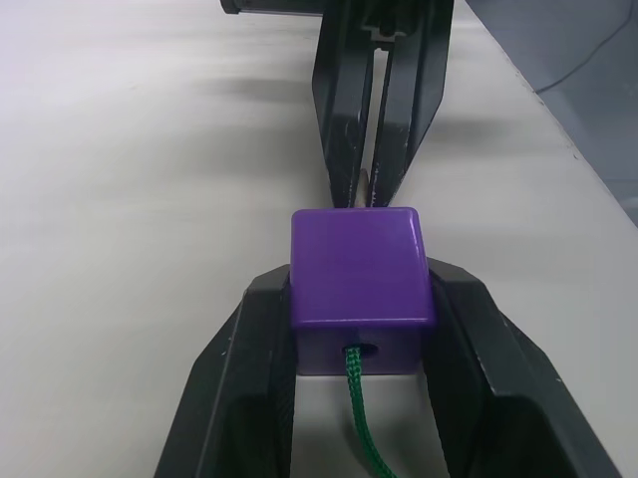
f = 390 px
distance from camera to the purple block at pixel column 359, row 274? It's roughly 8.0 cm from the lens.
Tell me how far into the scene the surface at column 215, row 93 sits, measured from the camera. It's 16.2 cm away.
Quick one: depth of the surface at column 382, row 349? Approximately 8.1 cm.
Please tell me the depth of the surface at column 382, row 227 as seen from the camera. About 8.6 cm.
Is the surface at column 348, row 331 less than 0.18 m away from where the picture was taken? Yes
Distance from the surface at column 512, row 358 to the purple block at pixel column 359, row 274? Around 3.1 cm.
